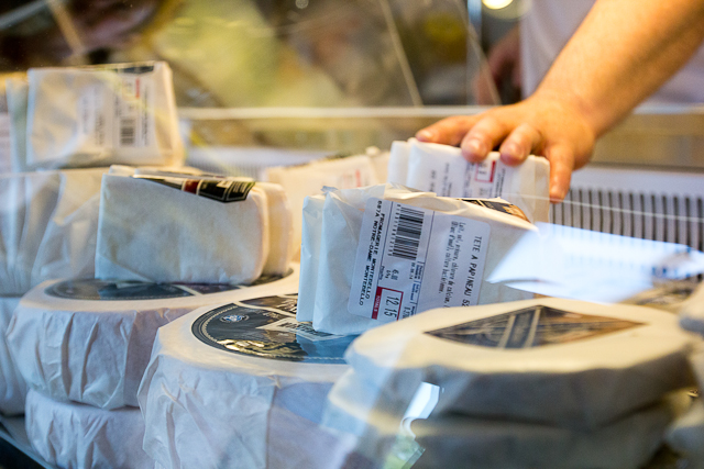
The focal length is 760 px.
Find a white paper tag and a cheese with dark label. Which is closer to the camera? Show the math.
White paper tag: at (416, 261), depth ≈ 41.5 cm
Cheese with dark label: at (105, 333), depth ≈ 53.2 cm
Comparison: 41.5 < 53.2
Answer: white paper tag
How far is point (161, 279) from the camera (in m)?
0.633
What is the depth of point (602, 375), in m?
0.283
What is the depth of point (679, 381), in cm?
29.4
